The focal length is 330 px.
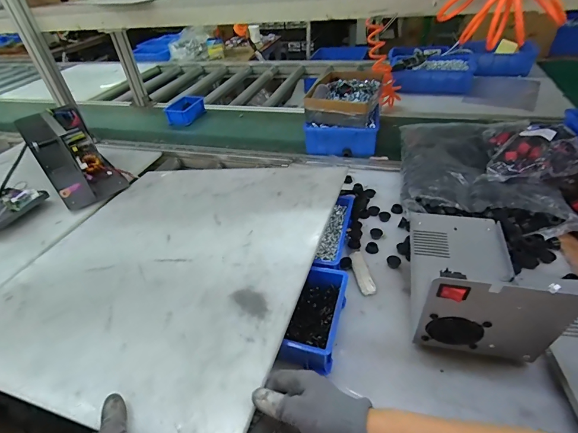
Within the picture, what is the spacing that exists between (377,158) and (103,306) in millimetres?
725

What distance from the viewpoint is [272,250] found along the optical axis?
0.56m

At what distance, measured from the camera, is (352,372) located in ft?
1.53

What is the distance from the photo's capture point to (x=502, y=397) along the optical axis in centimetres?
42.9

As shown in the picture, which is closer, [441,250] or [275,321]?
[275,321]

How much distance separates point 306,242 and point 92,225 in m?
0.53

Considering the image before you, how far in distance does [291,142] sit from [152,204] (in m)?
0.42

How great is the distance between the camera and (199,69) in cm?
185.0

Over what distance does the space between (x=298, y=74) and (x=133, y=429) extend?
1.54 meters

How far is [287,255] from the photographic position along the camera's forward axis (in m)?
0.54

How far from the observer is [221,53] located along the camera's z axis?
191.6 centimetres

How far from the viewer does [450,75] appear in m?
1.15

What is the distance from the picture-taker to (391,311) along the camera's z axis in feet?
1.80

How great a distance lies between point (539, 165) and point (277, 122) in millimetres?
711

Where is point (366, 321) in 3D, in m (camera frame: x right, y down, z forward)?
(0.125, 0.170, 0.534)

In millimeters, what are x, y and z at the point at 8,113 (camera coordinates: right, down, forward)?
(-1288, -473, 1520)

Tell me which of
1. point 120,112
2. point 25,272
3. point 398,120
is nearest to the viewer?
point 25,272

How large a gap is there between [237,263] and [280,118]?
2.254ft

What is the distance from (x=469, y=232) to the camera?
617 mm

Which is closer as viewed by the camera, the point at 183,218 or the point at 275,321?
the point at 275,321

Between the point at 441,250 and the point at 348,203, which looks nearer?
the point at 441,250

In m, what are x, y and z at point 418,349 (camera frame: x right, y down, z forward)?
(0.190, 0.196, 0.488)

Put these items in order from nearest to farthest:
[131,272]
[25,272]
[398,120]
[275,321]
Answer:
[275,321] → [131,272] → [25,272] → [398,120]
